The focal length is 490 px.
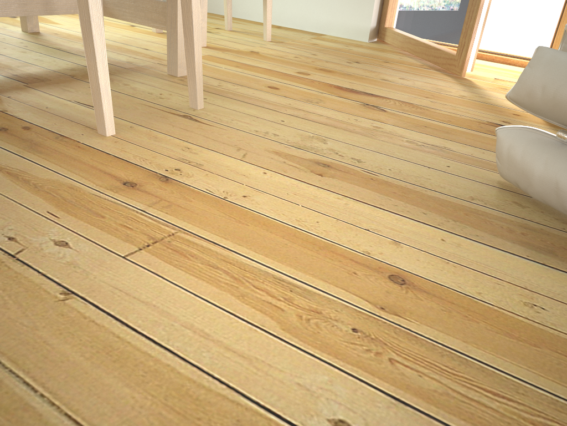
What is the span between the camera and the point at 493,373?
0.58 meters

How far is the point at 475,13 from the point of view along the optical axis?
78.9 inches

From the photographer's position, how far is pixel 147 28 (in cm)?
255

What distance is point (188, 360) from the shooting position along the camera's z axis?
556 millimetres

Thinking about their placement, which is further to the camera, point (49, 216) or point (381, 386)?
point (49, 216)

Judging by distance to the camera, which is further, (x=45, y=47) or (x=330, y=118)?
(x=45, y=47)

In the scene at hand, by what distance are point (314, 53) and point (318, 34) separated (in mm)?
635

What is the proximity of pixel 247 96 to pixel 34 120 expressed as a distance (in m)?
0.63

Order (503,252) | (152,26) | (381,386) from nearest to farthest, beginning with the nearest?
(381,386) < (503,252) < (152,26)

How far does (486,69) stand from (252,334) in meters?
2.25

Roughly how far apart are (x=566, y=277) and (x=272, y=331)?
1.64 ft

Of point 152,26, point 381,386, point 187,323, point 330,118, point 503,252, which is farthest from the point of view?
point 152,26

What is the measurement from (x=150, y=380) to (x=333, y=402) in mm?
197

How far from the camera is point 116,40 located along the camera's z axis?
7.12ft

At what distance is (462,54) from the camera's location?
209 centimetres

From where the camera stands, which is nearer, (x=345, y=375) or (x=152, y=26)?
(x=345, y=375)

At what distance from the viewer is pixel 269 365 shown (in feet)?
1.84

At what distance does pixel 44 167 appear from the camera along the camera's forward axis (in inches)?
37.9

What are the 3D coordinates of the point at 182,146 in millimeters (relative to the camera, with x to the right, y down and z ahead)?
(-233, -120, 1133)

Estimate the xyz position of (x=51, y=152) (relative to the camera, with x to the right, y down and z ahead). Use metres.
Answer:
(-0.49, -0.10, 1.03)

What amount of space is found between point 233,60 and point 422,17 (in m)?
1.04

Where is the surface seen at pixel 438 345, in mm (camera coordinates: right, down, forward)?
(196, 185, 618)

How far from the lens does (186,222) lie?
2.72ft
